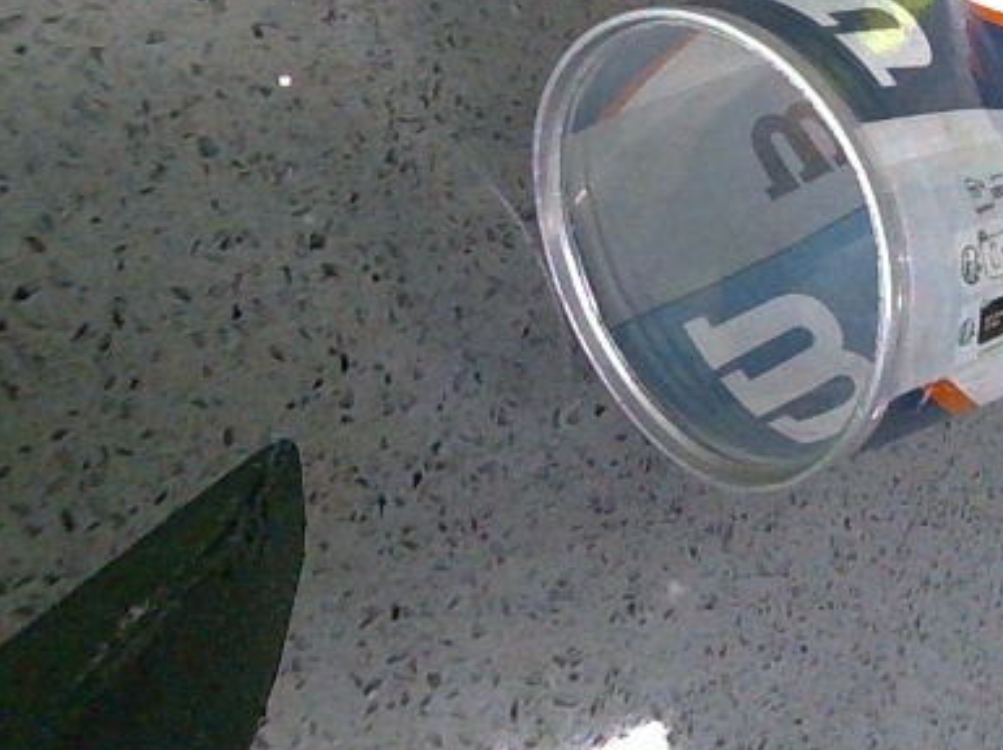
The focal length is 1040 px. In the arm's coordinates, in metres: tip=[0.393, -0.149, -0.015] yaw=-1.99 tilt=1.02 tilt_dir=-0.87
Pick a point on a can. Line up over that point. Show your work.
Can: at (871, 191)
Going straight down, the gripper lands at: (385, 543)
Offset right in the image: about 0.033 m
Offset up in the image: about 0.042 m
Image right, in the arm's axes = (cos(yaw), sin(yaw)) = (cos(-1.99), sin(-1.99)) = (-0.407, -0.913)
Image up, in the arm's axes = (-sin(yaw), cos(yaw)) = (0.913, -0.407)
Move = offset right * image right + offset up * image up = 0.033 * (-0.407, -0.913) + 0.042 * (0.913, -0.407) = (0.025, -0.047) m
Target = tip + move = (0.393, -0.149) + (0.025, -0.047) = (0.418, -0.196) m
Length of the move = sqrt(0.025^2 + (-0.047)^2) = 0.053 m
Lined up before moving (within 0.02 m)? 0.053 >= 0.02, so no
